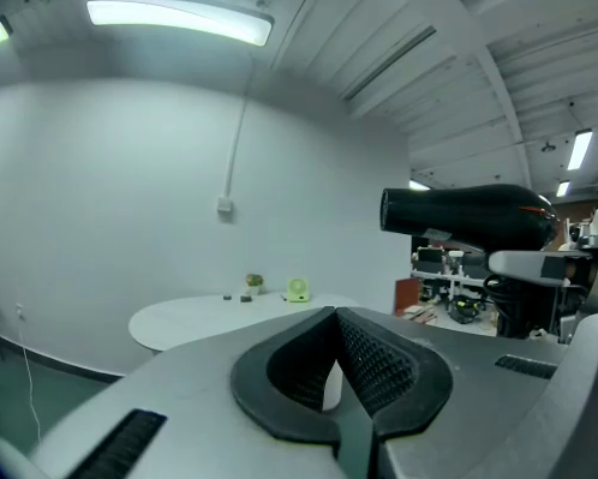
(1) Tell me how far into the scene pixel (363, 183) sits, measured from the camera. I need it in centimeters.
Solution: around 157.2 cm
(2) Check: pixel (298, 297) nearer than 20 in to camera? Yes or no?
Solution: no
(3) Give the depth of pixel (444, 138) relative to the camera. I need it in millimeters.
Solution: around 1695 mm
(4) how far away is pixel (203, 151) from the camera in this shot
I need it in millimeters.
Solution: around 1087 mm
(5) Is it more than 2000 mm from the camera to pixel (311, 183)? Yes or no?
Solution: no
